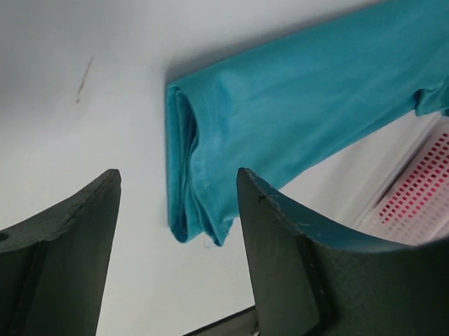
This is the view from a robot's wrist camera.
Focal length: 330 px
If the end effector travels 2 in straight along where it's pointed, does it stop short of the pinched teal cloth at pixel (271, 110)?
yes
gripper to the pinched teal cloth: go left or go right?
right
